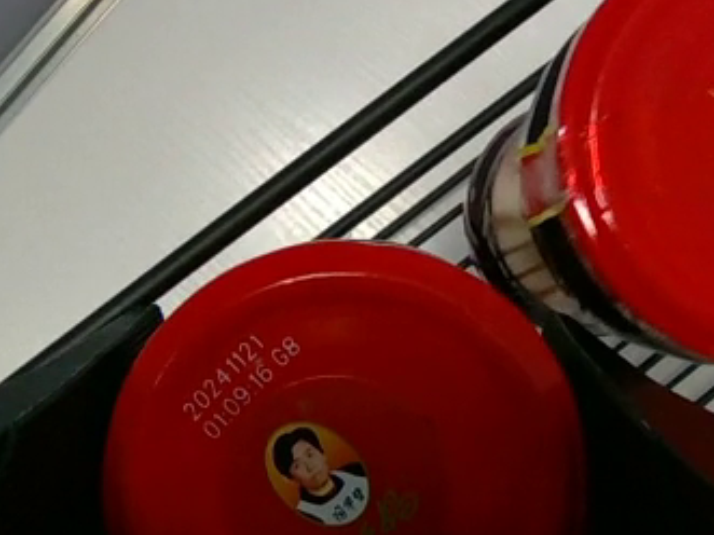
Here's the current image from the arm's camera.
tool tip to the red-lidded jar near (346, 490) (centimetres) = 4.6
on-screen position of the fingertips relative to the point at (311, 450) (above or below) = above
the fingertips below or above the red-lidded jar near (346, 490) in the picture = above
